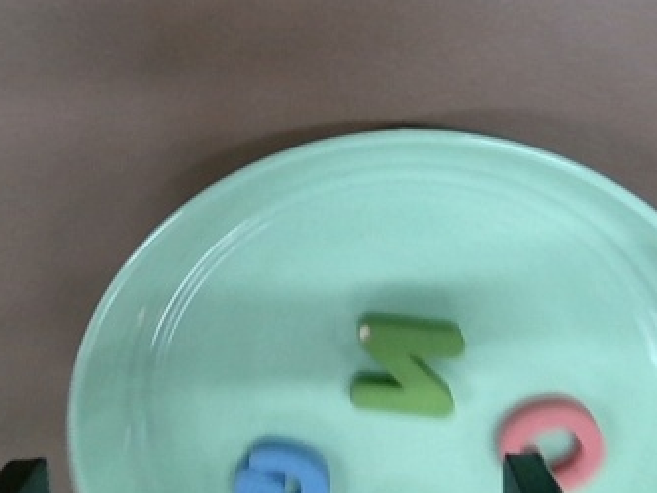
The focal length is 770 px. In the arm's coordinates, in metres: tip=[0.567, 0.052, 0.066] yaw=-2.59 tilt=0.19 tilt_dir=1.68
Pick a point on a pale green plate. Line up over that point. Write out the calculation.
Pale green plate: pixel (218, 345)
Going straight down, the gripper lands at: (308, 316)
Gap right in the picture ≈ -0.029 m
Gap up in the picture ≈ -0.010 m
Picture right, in the arm's axes = (cos(yaw), sin(yaw)) = (cos(-2.59), sin(-2.59)) = (-0.852, -0.524)
Picture up, in the arm's axes = (-sin(yaw), cos(yaw)) = (0.524, -0.852)
Move = gap right · picture right + gap up · picture up = -0.029 · (-0.852, -0.524) + (-0.010) · (0.524, -0.852) = (0.019, 0.024) m
New position = tip + move = (0.567, 0.052) + (0.019, 0.024) = (0.586, 0.076) m
Distance to move = √(0.019² + 0.024²) = 0.031 m
Lined up before moving (within 0.02 m)? 0.031 ≥ 0.02, so no
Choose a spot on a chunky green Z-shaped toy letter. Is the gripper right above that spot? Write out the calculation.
Chunky green Z-shaped toy letter: pixel (398, 343)
Going straight down, the gripper lands at: (308, 316)
Gap right in the picture ≈ 0.027 m
Gap up in the picture ≈ -0.006 m
Picture right, in the arm's axes = (cos(yaw), sin(yaw)) = (cos(-2.59), sin(-2.59)) = (-0.852, -0.524)
Picture up, in the arm's axes = (-sin(yaw), cos(yaw)) = (0.524, -0.852)
Move = gap right · picture right + gap up · picture up = 0.027 · (-0.852, -0.524) + (-0.006) · (0.524, -0.852) = (-0.026, -0.009) m
New position = tip + move = (0.567, 0.052) + (-0.026, -0.009) = (0.541, 0.043) m
Distance to move = √((-0.026)² + (-0.009)²) = 0.028 m
Lined up (within 0.02 m)? 0.028 ≥ 0.02, so no
